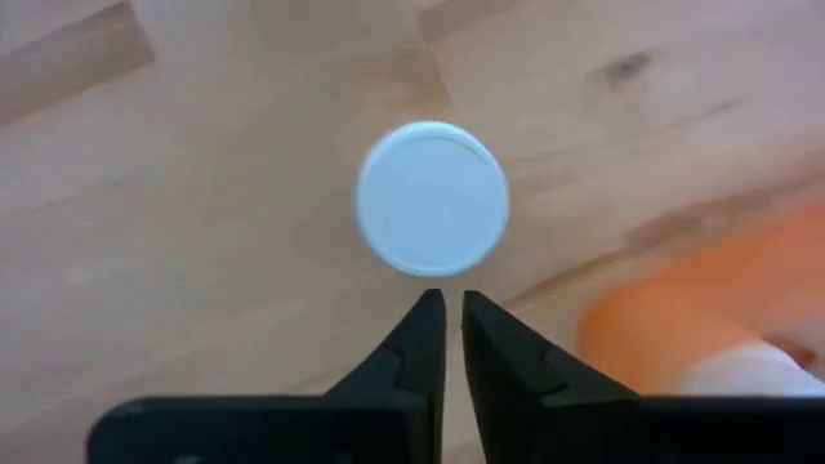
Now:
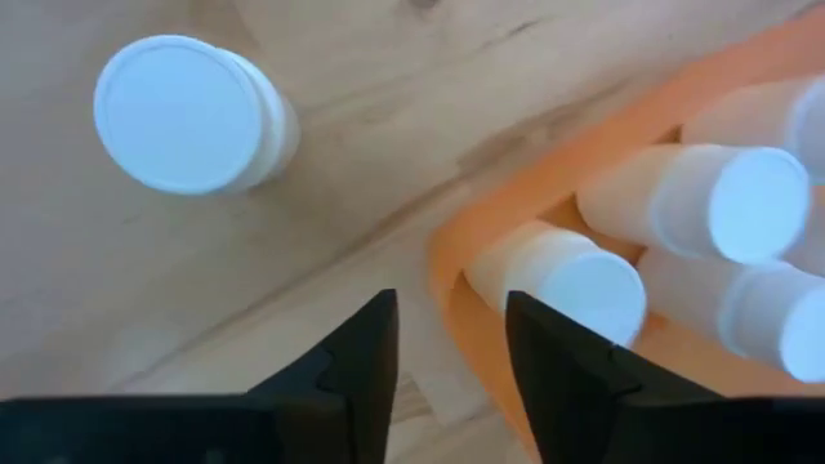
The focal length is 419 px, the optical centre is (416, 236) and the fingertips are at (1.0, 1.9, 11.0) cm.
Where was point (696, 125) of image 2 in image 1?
out of view
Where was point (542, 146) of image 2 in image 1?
[718, 231]
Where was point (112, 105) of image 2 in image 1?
[375, 186]
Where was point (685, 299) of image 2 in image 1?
out of view
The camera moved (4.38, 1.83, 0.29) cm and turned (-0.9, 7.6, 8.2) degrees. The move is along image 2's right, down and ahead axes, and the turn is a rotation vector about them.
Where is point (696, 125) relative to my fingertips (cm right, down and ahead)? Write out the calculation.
Match in image 1: out of view, so can't triangulate
Depth by eye: about 18.4 cm
Right of the camera: about 12.5 cm
Down from the camera: about -4.9 cm
Offset = (right, down, depth) - fingertips = (12.5, -4.9, 18.4) - (1.0, 1.9, 11.0) = (11.5, -6.8, 7.4) cm
Would closing now pinch that exact spot? no
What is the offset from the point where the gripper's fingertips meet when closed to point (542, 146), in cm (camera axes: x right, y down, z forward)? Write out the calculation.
Match in image 1: (718, 231)
Lens distortion: small
With the camera's turn undone = (718, 231) rotated by (0.9, -7.6, -8.2) degrees = (637, 189)
Parallax in x = 637 - 542 = 95 px
Pixels from centre = 637 - 416 = 221 px
Depth = (focal length * move right - pixels from centre * move ahead) / parallax = (419 * 4.38 - 221 * 0.29) / 95 = (1835.22 - 64.09) / 95 = 1771.13 / 95 = 18.6 cm
Right of the camera = (x - centre x) * depth / focal length = (542 - 416) * 18.6 / 419 = 5.6 cm
Down from the camera = (y - centre y) * depth / focal length = (146 - 236) * 18.6 / 419 = -4.0 cm
Offset = (right, down, depth) - fingertips = (5.6, -4.0, 18.6) - (1.0, 1.9, 11.0) = (4.6, -5.9, 7.6) cm
Would closing now pinch that exact spot? no
